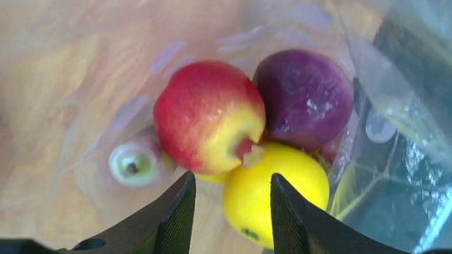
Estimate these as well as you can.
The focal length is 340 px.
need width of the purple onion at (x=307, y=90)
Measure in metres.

0.064 metres

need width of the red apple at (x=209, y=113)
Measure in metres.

0.073 metres

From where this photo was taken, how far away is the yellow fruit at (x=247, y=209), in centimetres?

23.1 centimetres

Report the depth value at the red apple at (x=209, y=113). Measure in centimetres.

20.9 centimetres

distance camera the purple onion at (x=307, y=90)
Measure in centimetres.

22.6 centimetres

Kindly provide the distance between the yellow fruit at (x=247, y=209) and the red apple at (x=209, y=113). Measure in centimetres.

7.3 centimetres

